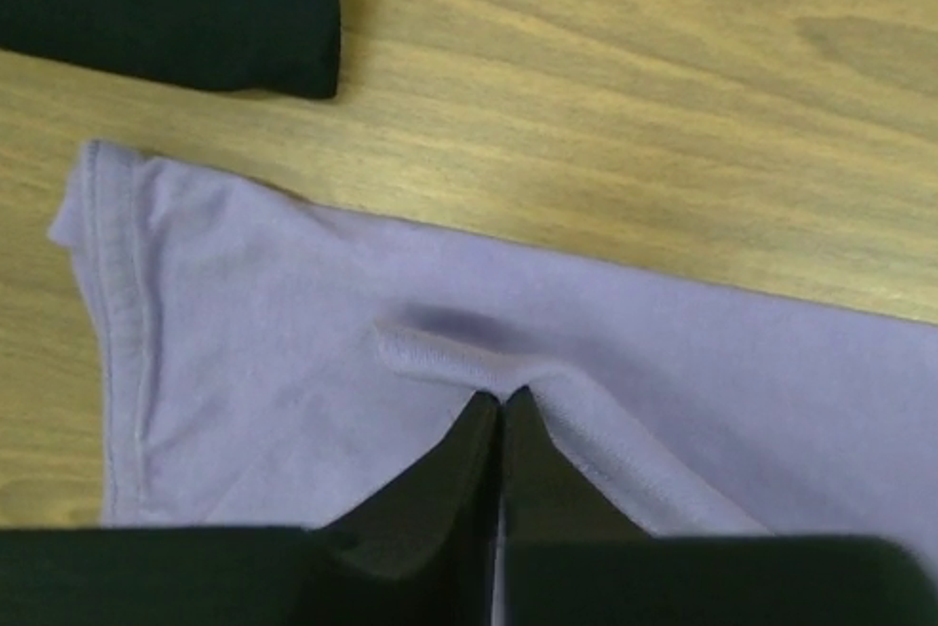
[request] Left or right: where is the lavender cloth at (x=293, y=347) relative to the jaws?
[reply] Left, I think.
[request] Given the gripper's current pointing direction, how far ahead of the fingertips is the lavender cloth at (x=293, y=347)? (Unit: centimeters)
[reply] I'd say 3.5 cm.
